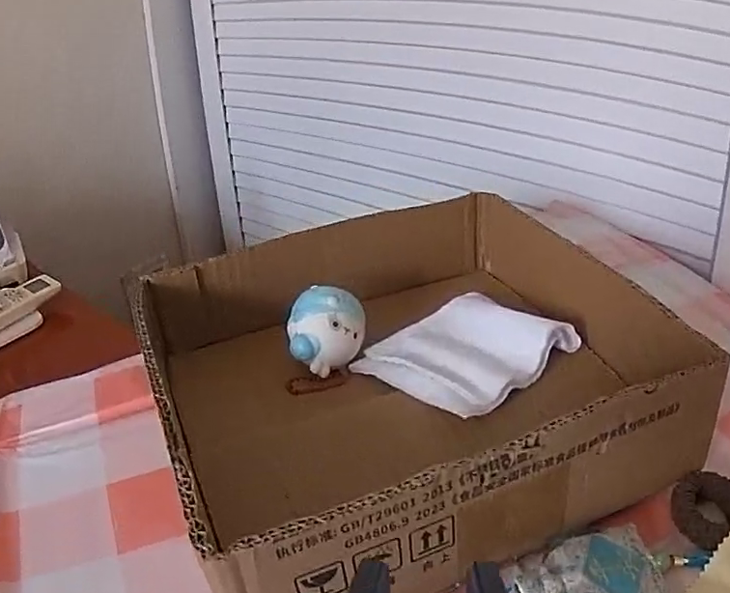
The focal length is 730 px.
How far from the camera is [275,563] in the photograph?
0.24m

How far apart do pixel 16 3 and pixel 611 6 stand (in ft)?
2.29

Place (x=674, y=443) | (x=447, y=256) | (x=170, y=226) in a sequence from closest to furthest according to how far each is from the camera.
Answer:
(x=674, y=443), (x=447, y=256), (x=170, y=226)

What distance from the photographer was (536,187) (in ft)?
2.21

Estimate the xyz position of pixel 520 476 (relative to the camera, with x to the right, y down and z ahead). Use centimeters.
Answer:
(6.2, 7.1, 27.5)

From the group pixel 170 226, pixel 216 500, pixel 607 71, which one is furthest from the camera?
pixel 170 226

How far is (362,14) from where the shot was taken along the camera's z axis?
737 mm

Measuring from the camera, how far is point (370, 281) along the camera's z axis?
497mm

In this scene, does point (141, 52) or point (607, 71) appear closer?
point (607, 71)

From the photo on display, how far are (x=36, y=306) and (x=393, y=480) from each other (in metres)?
0.47

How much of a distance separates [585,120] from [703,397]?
1.186 ft

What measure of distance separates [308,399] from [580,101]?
0.37 meters

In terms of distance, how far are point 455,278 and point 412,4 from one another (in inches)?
12.97

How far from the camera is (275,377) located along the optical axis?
42.9cm

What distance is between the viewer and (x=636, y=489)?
0.32 meters

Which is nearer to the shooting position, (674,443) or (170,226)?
(674,443)

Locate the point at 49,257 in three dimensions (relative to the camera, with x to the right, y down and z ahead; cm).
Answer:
(-44.1, -6.6, 94.2)

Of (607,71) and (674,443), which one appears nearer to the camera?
(674,443)

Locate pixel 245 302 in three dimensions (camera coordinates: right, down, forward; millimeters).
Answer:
(-78, 3, 467)

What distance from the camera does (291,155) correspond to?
925 millimetres

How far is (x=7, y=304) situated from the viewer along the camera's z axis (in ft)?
2.12

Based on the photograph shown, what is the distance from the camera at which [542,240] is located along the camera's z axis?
1.455 ft

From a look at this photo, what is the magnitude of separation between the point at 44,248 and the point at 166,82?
284mm
